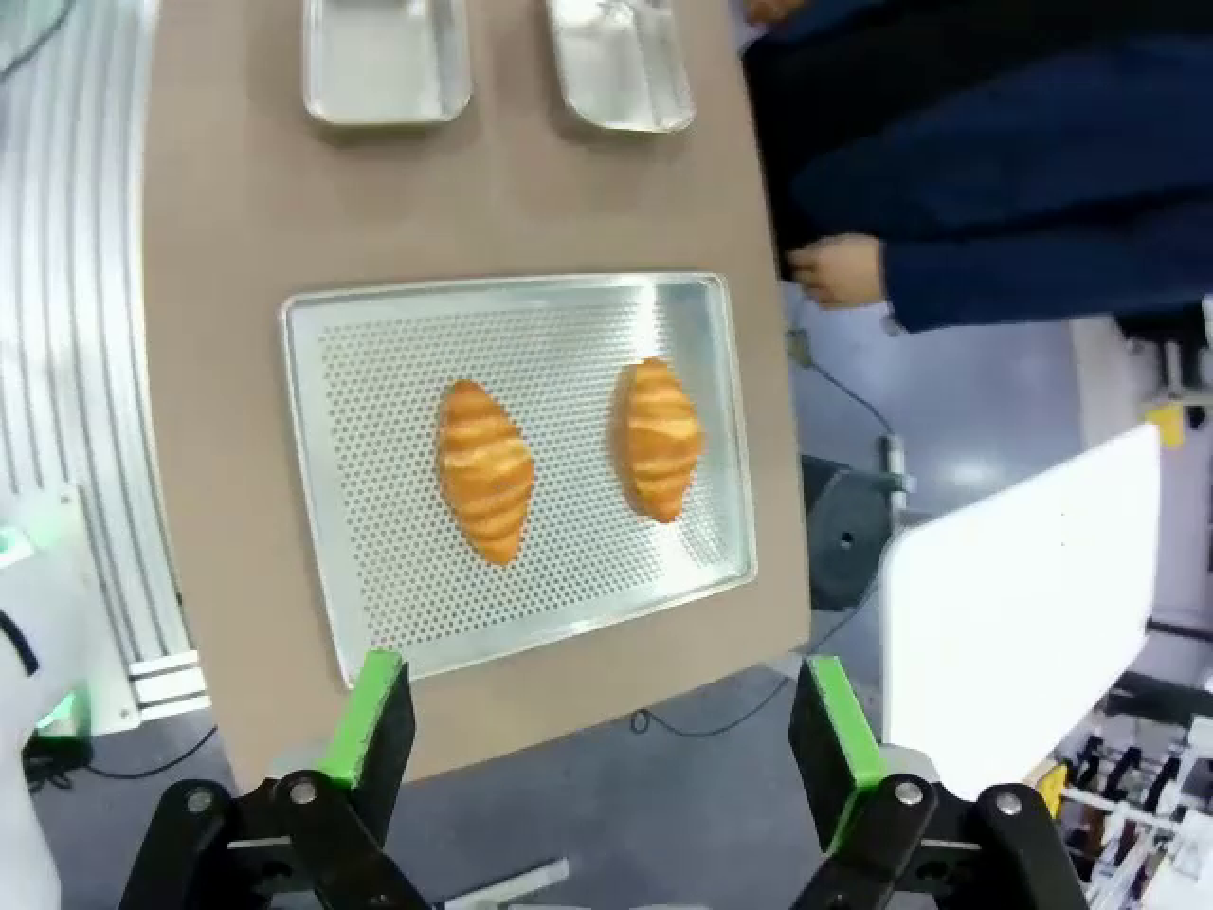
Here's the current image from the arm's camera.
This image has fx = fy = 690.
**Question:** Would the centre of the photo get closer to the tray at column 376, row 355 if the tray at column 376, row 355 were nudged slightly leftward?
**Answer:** no

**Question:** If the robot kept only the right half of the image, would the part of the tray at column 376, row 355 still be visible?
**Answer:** no

